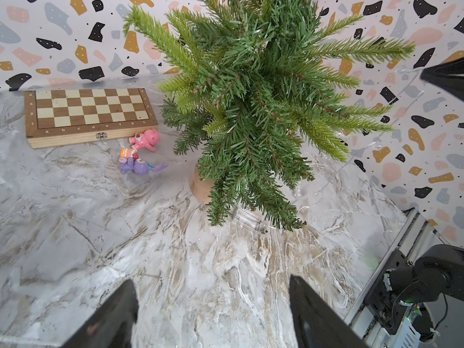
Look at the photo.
Input: hmm, the purple toy at (137, 167)... left of my hand or right?
Output: Left.
Input: How far forward is the pink toy at (147, 139), measured from the fingertips along where the gripper points?
Output: 14.7 inches.
Input: Forward distance along the tool axis, fingertips to the purple toy at (137, 167)?
Output: 12.0 inches.
Input: For the pink toy at (147, 139), what's the left/right correction for the gripper?
Output: Left by 5.9 inches.
